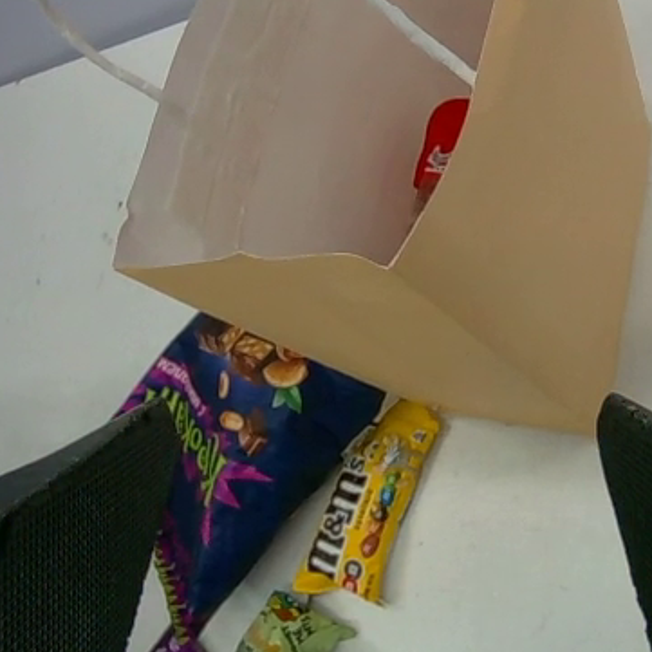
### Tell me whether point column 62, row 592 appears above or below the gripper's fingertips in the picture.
below

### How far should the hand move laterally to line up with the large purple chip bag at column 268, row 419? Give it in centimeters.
left: 7.6

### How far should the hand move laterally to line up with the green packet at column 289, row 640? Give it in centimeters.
left: 6.2

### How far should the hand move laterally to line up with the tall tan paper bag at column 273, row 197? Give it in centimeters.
left: 5.2

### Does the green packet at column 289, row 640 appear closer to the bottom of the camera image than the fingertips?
yes

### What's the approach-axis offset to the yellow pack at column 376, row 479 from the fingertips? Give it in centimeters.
12.4

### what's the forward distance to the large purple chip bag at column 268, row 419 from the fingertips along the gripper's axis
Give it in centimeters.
14.6

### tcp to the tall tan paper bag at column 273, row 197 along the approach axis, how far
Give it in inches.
6.2

